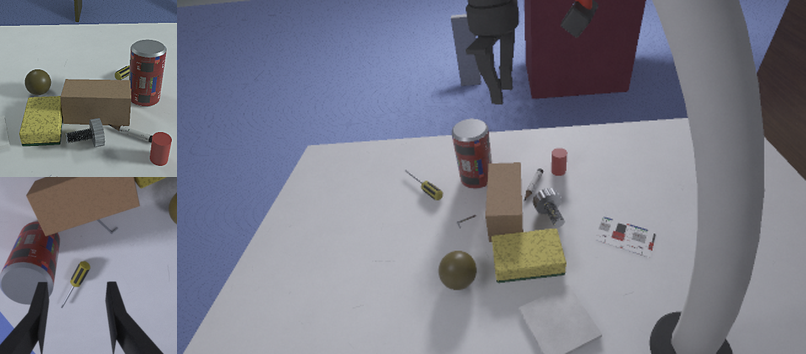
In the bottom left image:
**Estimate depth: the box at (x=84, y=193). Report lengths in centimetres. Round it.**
approx. 27 centimetres

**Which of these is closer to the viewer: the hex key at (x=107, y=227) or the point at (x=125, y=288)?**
the hex key at (x=107, y=227)

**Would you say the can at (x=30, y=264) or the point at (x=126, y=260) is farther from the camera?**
the point at (x=126, y=260)

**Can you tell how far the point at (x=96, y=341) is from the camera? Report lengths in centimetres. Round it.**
approx. 53 centimetres

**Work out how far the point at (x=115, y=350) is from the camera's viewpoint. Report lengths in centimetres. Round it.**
approx. 55 centimetres

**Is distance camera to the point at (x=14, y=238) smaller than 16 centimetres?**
no

